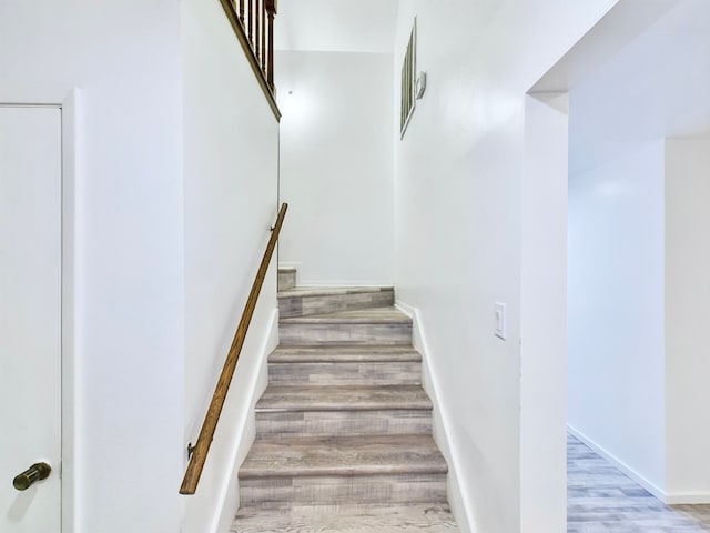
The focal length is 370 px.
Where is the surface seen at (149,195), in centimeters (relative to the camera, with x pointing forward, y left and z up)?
(113, 62, 21)

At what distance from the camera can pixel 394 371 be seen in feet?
7.59

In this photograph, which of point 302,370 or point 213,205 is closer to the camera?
point 213,205

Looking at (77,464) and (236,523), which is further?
(236,523)

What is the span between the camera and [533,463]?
106 cm

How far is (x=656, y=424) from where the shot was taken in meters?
2.52

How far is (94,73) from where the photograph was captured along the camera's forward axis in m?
1.12

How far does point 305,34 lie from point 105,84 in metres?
3.23

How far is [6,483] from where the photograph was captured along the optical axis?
1135 millimetres

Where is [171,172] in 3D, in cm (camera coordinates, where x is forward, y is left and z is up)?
(112, 56, 28)

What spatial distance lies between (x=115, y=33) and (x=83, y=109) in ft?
0.81

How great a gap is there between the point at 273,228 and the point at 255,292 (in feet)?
2.25

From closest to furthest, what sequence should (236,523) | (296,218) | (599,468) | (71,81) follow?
(71,81) < (236,523) < (599,468) < (296,218)

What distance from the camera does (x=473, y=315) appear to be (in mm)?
1454

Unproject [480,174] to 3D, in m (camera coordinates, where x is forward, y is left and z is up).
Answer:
(1.38, -0.47, 0.34)

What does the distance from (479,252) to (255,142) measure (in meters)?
1.30

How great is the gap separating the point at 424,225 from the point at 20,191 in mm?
1910

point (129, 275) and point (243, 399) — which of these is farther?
point (243, 399)

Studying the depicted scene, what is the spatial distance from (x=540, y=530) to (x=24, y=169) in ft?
6.05

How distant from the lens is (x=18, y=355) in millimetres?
1127

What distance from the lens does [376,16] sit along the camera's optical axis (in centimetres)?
366

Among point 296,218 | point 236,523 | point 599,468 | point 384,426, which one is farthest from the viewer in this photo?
point 296,218

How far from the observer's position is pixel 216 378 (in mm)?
1399
